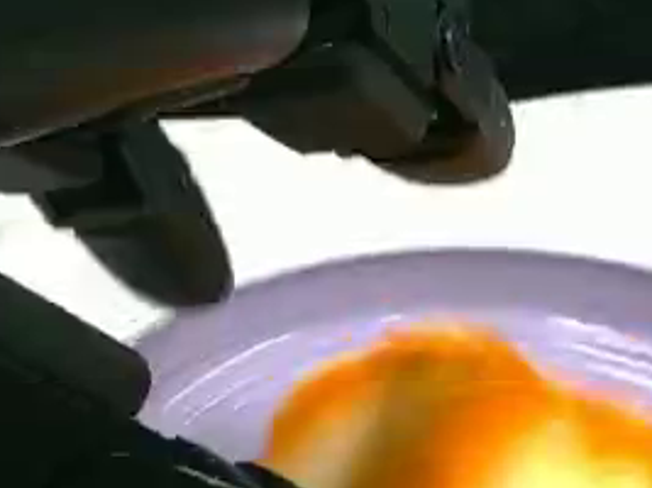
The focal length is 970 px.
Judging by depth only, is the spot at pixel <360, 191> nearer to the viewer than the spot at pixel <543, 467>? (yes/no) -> no
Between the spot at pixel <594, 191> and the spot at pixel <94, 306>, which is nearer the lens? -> spot at pixel <94, 306>
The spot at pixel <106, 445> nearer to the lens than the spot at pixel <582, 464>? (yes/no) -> yes
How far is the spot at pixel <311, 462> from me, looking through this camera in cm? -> 16.7
